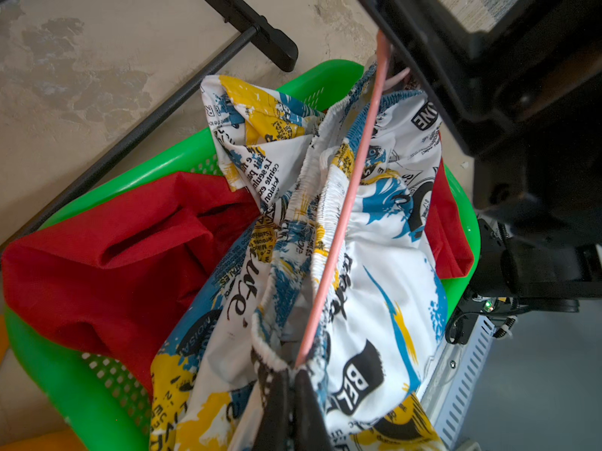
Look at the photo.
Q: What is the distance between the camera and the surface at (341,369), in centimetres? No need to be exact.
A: Close to 12 cm.
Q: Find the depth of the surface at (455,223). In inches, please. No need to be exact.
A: The camera is 10 in from the surface at (455,223).
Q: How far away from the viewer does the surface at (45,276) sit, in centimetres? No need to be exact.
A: 14 cm.
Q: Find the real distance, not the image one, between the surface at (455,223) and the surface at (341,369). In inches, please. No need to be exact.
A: I get 8 in.
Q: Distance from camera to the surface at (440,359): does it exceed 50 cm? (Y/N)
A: N
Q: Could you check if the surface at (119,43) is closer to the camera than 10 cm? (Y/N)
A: N
